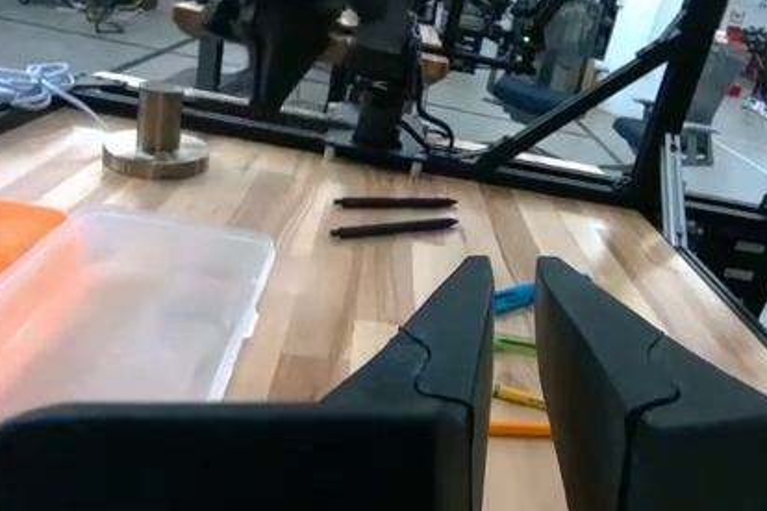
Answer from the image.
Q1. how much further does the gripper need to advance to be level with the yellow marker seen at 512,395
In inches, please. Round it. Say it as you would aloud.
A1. Nine inches

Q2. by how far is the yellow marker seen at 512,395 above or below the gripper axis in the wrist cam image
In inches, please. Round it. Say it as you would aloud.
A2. Down by eight inches

